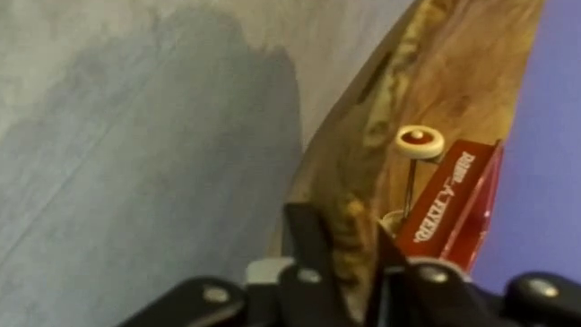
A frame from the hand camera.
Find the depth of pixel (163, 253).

24 cm.

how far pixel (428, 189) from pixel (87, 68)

11 cm.

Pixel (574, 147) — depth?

53 cm.

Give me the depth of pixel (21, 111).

16 cm.

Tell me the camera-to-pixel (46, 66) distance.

16 cm.

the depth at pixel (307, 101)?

36 cm.

